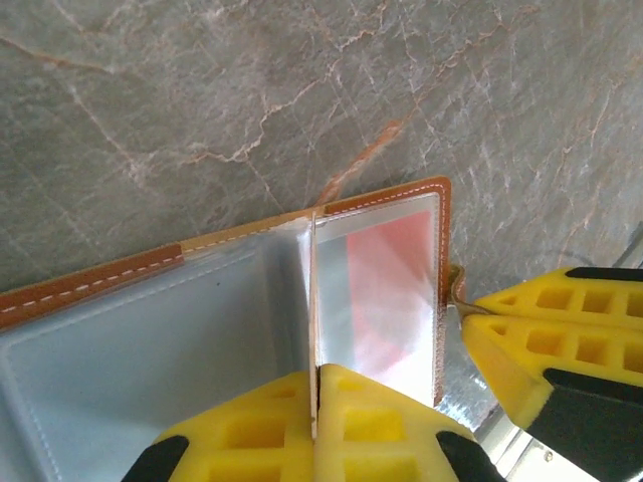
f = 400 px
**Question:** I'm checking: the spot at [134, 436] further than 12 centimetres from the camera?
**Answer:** no

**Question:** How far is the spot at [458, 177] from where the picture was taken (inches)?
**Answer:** Around 6.6 inches.

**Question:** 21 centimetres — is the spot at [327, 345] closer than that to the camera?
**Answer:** yes

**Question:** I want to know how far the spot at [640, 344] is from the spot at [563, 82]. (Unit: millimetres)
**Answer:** ~162 millimetres

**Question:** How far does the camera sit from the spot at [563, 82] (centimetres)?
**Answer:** I'd say 21.5 centimetres.

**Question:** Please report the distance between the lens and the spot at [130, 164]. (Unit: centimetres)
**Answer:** Somewhere near 8.5 centimetres.

